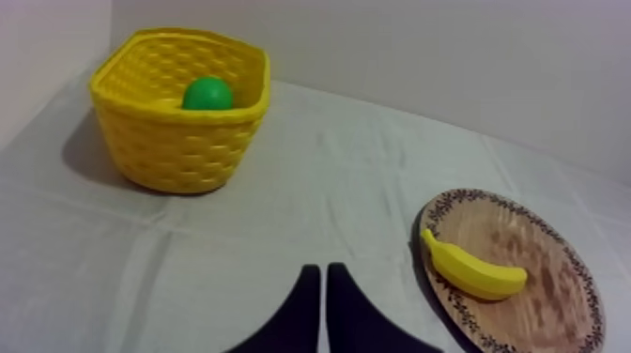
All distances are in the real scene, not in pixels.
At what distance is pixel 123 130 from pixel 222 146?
0.318 feet

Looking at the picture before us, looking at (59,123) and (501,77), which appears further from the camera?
(501,77)

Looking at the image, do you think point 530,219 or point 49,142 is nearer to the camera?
point 49,142

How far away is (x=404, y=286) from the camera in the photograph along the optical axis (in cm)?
34.1

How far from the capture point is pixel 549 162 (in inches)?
26.66

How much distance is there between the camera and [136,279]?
0.912 feet

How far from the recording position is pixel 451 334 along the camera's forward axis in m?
0.300

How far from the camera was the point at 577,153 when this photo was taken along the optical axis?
2.296 ft

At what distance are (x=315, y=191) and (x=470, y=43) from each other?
41.9 centimetres

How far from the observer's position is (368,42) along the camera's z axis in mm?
605

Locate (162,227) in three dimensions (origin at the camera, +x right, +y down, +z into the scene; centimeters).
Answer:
(-14.9, 4.7, 33.1)

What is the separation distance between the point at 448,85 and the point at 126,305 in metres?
0.627

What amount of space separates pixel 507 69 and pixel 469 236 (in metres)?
0.386

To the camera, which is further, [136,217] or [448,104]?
[448,104]

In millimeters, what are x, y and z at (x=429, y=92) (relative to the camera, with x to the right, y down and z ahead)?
(217, -165, 652)

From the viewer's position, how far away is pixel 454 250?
1.127 feet

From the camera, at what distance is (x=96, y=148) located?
1.293ft

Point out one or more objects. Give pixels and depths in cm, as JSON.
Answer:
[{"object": "banana", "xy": [471, 268], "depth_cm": 32.6}, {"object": "basket", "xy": [178, 141], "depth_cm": 31.1}, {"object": "green round fruit", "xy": [207, 94], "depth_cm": 43.4}]
